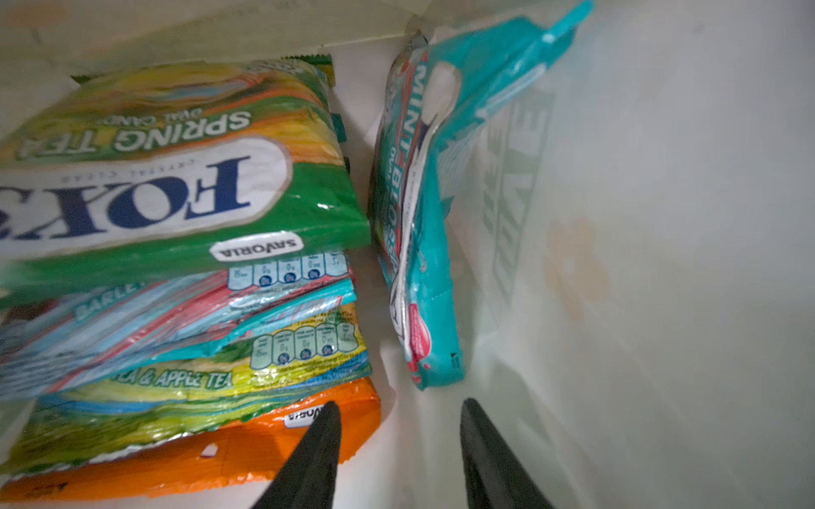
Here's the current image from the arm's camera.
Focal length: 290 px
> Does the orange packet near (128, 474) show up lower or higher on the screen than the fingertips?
lower
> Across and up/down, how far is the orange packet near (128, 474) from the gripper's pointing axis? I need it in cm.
left 11.6, down 4.7
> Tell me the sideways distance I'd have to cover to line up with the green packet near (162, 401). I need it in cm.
left 10.1
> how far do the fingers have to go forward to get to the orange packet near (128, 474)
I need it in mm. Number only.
9
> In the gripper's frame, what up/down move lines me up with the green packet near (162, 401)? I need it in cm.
down 2.1
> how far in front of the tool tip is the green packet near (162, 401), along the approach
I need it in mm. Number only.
21
